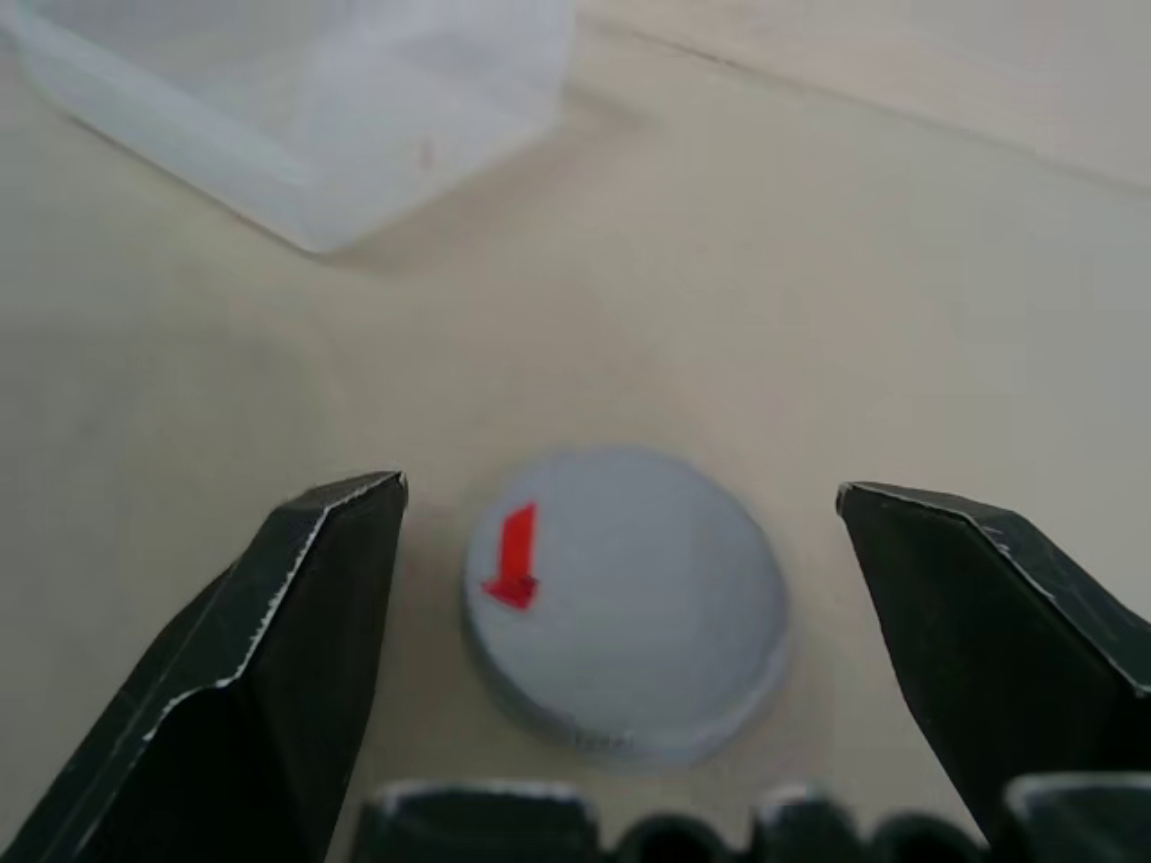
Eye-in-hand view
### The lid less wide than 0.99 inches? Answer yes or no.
No

